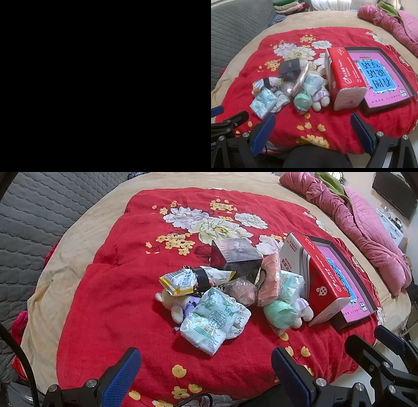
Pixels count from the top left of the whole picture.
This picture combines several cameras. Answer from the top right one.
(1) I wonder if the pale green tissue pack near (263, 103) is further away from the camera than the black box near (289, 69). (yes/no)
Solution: No.
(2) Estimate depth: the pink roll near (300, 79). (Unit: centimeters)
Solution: 25.9 cm.
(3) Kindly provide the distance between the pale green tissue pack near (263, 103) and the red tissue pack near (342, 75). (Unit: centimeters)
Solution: 21.4 cm.
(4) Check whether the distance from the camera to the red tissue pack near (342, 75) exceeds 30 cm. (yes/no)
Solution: No.
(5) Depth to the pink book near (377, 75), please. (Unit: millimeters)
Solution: 319 mm.
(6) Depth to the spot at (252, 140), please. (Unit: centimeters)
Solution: 6.1 cm.
